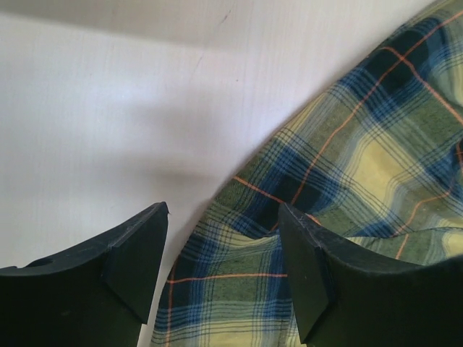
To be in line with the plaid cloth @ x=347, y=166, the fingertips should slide 8.9 cm right.
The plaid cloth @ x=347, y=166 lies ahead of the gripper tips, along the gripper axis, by 5.3 cm.
